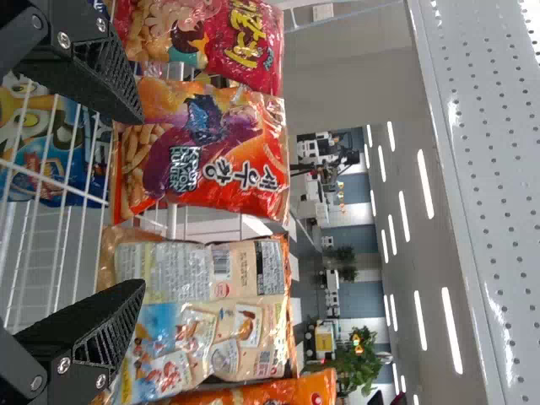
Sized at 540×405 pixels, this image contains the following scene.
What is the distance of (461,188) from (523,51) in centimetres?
19.6

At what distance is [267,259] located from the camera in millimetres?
332

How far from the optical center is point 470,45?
418 mm

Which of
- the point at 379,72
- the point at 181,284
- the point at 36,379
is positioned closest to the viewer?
the point at 36,379

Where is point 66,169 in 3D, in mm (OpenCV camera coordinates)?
(-240, -36, 382)

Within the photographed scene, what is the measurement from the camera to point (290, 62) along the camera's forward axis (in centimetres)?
189.4

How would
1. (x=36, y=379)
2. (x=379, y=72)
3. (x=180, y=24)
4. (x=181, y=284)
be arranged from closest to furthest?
(x=36, y=379), (x=181, y=284), (x=180, y=24), (x=379, y=72)

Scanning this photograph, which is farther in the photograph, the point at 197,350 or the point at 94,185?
the point at 94,185

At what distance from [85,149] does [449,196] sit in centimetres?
42.4

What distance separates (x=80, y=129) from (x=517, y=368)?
53.1cm

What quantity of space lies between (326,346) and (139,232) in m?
6.392

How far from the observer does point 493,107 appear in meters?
0.390

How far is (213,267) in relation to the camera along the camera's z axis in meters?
0.306

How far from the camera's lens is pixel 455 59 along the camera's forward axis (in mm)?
417

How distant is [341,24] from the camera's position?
1.822 metres

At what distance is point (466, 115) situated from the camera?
1.294 feet

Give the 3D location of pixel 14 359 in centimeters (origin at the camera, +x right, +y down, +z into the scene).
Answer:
(-5.7, 3.5, 7.3)

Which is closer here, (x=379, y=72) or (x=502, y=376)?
(x=502, y=376)

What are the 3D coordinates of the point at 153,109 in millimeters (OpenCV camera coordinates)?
(-123, -94, 339)

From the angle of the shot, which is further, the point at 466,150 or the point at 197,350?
the point at 466,150

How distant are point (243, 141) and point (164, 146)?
0.082m

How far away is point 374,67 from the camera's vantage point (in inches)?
74.64

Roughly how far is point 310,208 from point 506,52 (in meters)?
6.320
